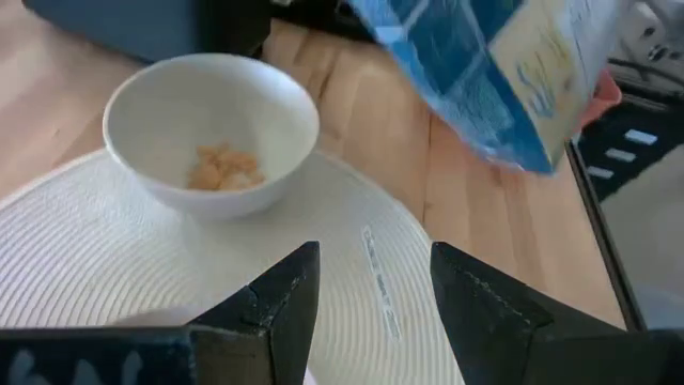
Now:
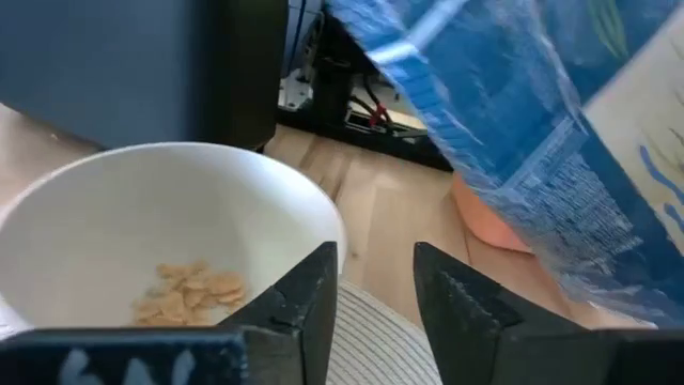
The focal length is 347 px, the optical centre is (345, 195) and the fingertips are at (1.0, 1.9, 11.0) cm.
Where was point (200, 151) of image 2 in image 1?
[214, 62]
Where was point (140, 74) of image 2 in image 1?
out of view
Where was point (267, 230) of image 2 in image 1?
[269, 121]
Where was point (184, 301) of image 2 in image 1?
[217, 169]
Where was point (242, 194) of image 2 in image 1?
[247, 97]
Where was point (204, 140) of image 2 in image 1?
[214, 50]
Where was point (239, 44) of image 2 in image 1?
out of view
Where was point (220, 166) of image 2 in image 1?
[230, 74]
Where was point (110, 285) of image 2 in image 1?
[171, 159]
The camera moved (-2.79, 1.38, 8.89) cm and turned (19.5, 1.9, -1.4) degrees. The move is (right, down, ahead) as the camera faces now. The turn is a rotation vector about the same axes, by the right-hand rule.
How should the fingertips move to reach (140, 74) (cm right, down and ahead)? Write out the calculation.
Match in image 1: out of view, so can't triangulate
Depth by eye ~ 24.4 cm
Right of the camera ~ -14.6 cm
Down from the camera ~ -8.6 cm
Offset = (right, down, depth) - fingertips = (-14.6, -8.6, 24.4) - (1.0, 1.9, 11.0) = (-15.6, -10.5, 13.4) cm
Between the fingers? no
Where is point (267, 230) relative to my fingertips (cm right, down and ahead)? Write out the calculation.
Match in image 1: (269, 121)
Lens distortion: small
Without the rotation = (269, 121) rotated by (-19.5, -1.9, 1.4) degrees = (258, 238)
Shift in x = 258 - 267 = -9 px, too small to triangulate
Depth by eye ~ 18.9 cm
Right of the camera = (x - centre x) * depth / focal length = (267 - 345) * 18.9 / 347 = -4.2 cm
Down from the camera = (y - centre y) * depth / focal length = (230 - 195) * 18.9 / 347 = 1.9 cm
Offset = (right, down, depth) - fingertips = (-4.2, 1.9, 18.9) - (1.0, 1.9, 11.0) = (-5.2, 0.0, 7.9) cm
Between the fingers? no
